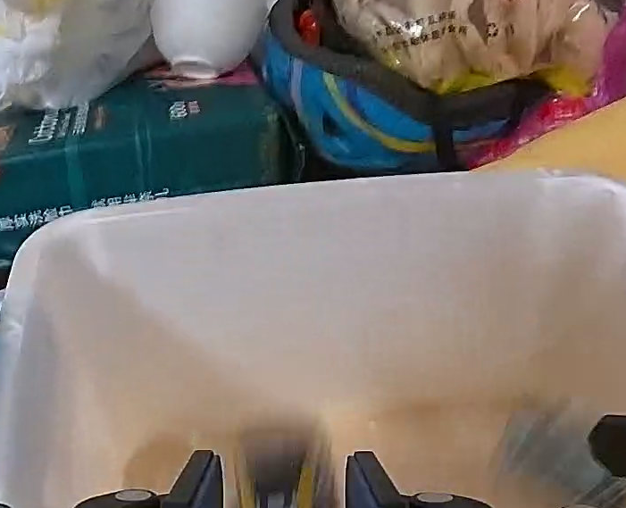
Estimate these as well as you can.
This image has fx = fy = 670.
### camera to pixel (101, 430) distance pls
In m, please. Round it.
~0.27 m

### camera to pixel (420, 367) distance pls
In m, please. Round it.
~0.33 m

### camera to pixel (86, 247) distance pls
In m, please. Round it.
~0.25 m

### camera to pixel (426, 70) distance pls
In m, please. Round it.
~0.47 m

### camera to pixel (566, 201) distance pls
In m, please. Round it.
~0.28 m

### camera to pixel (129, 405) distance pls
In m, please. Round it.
~0.29 m

